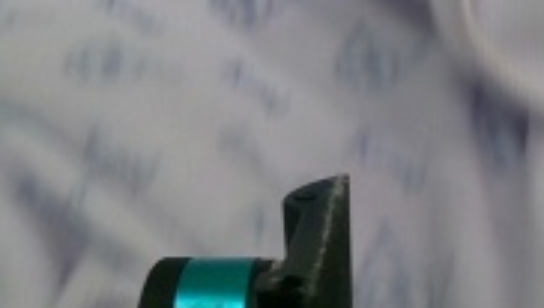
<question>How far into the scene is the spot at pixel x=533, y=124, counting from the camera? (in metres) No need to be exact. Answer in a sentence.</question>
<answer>In this image, the depth of the spot at pixel x=533, y=124 is roughly 0.18 metres.</answer>
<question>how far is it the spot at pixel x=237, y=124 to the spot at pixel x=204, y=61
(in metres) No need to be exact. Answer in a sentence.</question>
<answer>The vector from the spot at pixel x=237, y=124 to the spot at pixel x=204, y=61 has a length of 0.03 metres.</answer>
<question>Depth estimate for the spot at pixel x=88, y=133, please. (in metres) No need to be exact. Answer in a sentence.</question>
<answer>Seen from the camera, the spot at pixel x=88, y=133 lies at a depth of 0.21 metres.</answer>
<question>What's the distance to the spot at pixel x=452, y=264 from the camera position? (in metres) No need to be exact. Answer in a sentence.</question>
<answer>The camera sees the spot at pixel x=452, y=264 at a depth of 0.16 metres.</answer>
